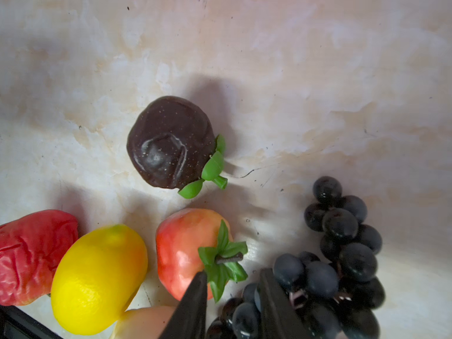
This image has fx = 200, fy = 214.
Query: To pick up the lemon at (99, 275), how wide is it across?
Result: 6.0 centimeters
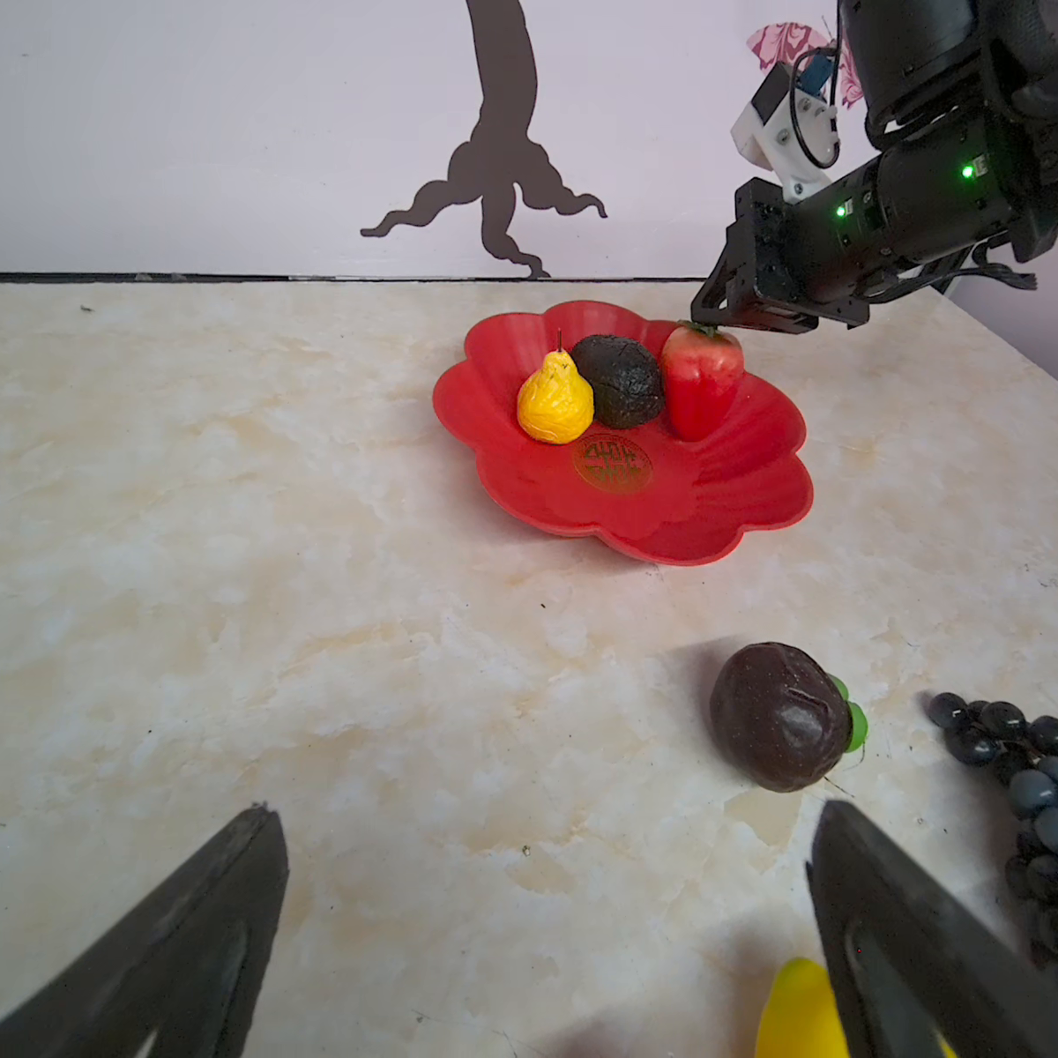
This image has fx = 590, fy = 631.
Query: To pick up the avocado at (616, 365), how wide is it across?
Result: 4.9 centimeters
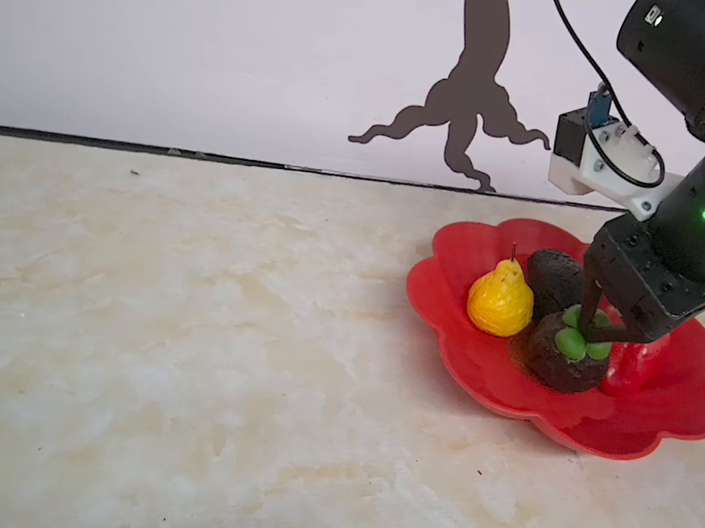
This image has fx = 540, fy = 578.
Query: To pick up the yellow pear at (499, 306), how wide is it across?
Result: 5.1 centimeters
